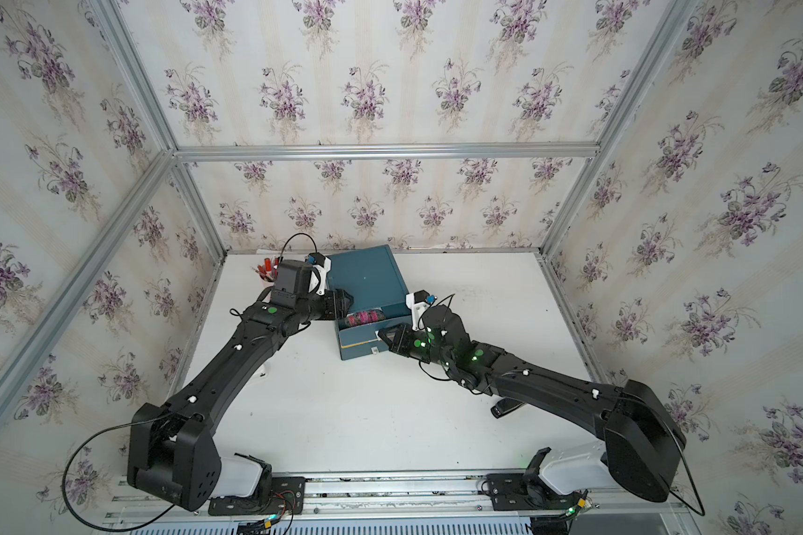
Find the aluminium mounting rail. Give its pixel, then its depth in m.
(519, 494), 0.742 m
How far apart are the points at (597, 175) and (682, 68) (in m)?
0.305
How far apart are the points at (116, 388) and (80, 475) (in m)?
0.170
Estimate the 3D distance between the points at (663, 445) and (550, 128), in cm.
82.3
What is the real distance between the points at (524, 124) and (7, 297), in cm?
116.5
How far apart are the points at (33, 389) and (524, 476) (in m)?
0.904
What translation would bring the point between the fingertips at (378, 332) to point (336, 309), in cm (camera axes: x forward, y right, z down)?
-7.6, -9.0, -5.9
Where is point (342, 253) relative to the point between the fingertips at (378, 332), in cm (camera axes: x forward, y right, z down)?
11.0, -9.3, -19.4
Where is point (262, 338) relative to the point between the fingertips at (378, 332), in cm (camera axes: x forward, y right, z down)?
-25.9, -18.7, -2.8
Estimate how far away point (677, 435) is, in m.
0.451
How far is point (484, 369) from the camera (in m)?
0.581
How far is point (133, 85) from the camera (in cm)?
80.3
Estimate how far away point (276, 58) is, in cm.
80.9
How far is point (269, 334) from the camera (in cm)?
54.7
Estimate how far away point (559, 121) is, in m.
0.931
